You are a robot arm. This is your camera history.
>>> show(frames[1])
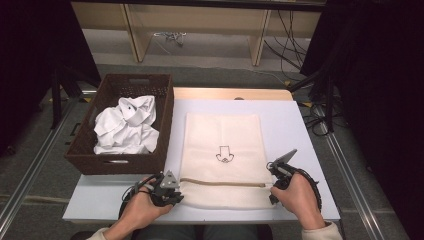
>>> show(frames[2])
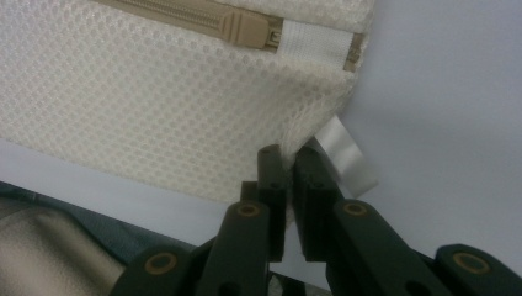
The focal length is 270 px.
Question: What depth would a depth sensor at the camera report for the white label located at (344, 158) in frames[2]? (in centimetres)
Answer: 9.1cm

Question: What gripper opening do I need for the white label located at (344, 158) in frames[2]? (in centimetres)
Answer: 1.0cm

